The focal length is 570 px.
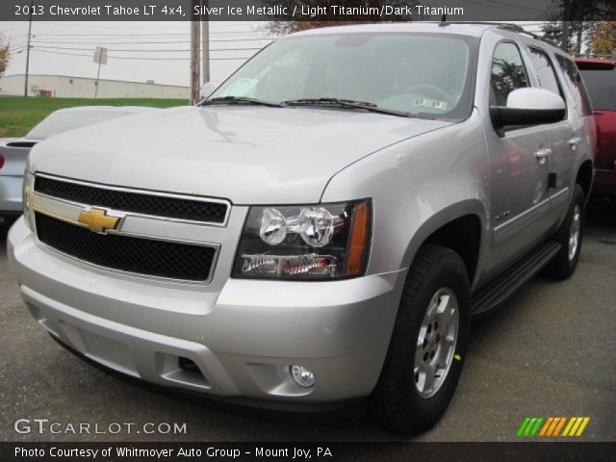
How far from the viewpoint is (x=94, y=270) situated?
2236mm

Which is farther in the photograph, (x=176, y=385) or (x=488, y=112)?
(x=488, y=112)

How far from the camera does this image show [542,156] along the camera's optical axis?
3557 mm

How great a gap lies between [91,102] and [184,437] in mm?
38005

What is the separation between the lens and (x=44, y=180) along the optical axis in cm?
249

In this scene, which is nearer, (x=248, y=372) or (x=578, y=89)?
(x=248, y=372)

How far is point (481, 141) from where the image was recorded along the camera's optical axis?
2795 mm

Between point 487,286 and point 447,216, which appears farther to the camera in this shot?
point 487,286

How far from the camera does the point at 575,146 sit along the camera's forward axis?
4.32 metres

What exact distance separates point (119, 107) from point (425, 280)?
5.30 metres

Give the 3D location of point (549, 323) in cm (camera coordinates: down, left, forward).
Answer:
(64, -166, 395)

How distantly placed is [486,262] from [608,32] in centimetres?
1609

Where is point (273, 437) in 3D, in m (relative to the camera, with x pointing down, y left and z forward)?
(0.91, 0.15, 2.52)

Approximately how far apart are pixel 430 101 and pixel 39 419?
2.45 meters

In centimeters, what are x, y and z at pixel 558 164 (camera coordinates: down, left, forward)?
(-46, -174, 396)

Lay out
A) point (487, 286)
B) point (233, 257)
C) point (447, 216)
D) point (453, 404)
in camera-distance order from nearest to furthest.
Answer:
point (233, 257) < point (447, 216) < point (453, 404) < point (487, 286)

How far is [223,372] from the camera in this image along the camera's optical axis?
200 centimetres

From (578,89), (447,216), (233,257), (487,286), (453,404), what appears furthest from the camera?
(578,89)

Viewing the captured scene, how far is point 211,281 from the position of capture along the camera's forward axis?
78.5 inches

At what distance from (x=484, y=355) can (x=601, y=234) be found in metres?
4.22

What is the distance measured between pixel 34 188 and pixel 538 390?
2683 mm

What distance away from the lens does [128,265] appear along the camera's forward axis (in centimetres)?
215

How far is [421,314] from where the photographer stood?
225cm
